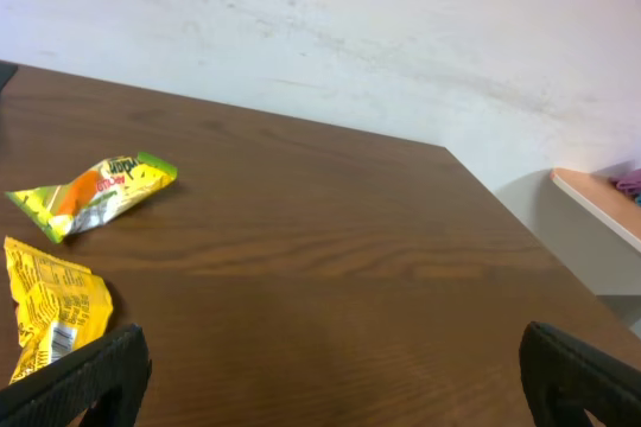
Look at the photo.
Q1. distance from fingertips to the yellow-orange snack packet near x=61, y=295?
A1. 19.1 cm, roughly.

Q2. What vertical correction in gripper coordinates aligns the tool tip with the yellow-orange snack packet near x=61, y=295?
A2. Shift 6.1 cm down.

